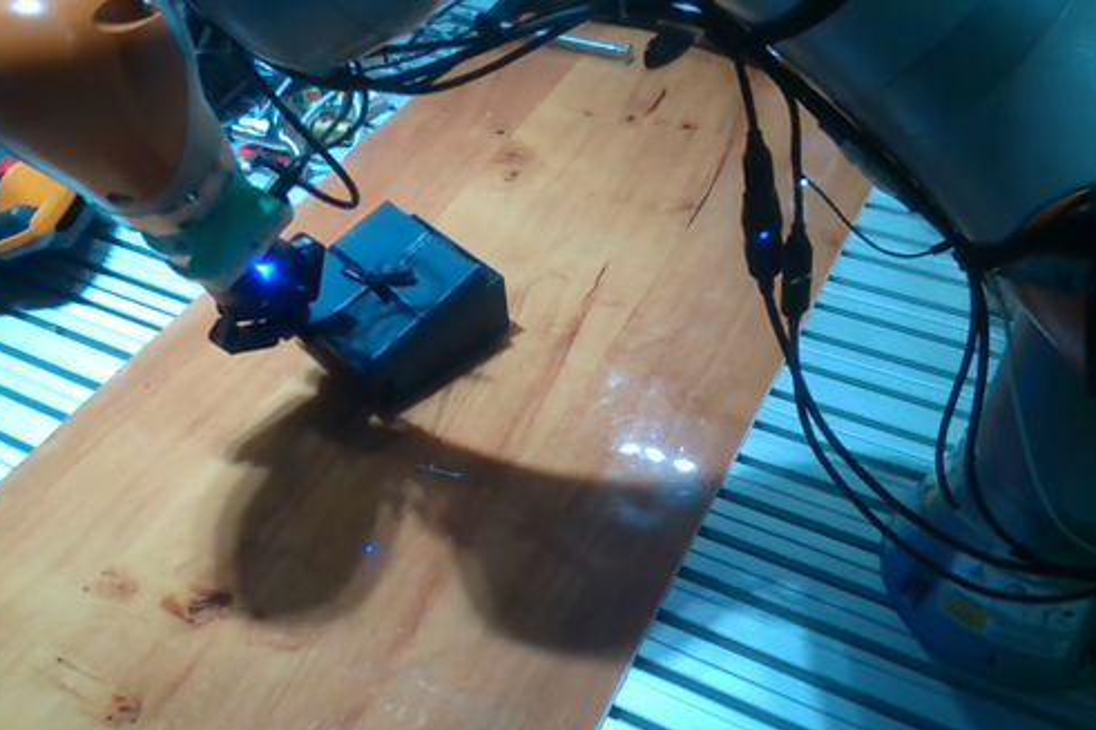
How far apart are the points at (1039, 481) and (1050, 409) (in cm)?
4.7
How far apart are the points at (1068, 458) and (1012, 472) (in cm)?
3.5
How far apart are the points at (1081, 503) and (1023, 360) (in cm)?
9.9
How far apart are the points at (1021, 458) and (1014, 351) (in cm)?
7.2
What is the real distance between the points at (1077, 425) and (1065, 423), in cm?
0.7
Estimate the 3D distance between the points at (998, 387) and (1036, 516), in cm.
8.9
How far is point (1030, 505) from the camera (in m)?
0.67
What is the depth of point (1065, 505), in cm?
65.6
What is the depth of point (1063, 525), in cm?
66.0
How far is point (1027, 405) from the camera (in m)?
0.67
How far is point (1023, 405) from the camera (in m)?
0.68
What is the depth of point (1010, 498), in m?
0.68
